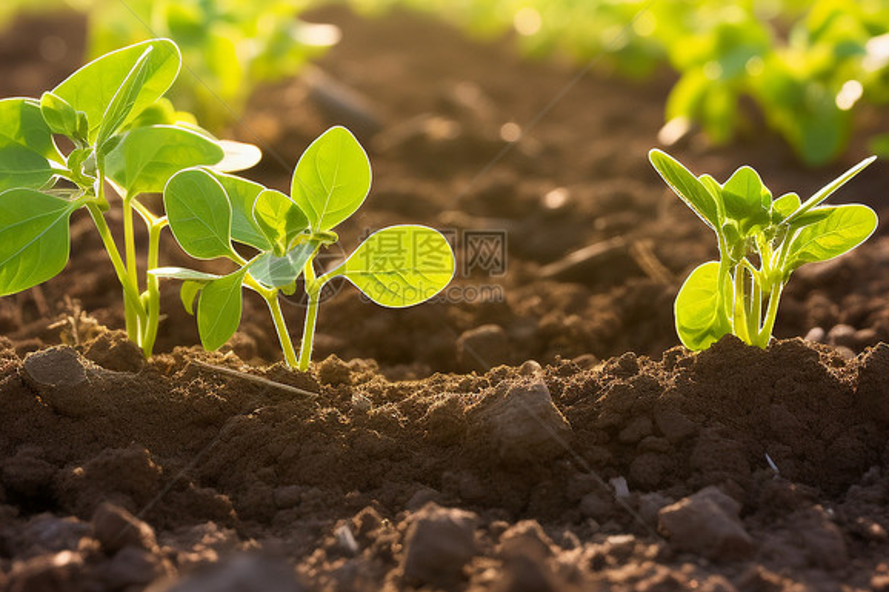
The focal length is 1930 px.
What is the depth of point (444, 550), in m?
0.54
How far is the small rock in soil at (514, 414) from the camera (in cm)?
59.6
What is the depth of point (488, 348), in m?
0.71
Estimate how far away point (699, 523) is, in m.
0.56
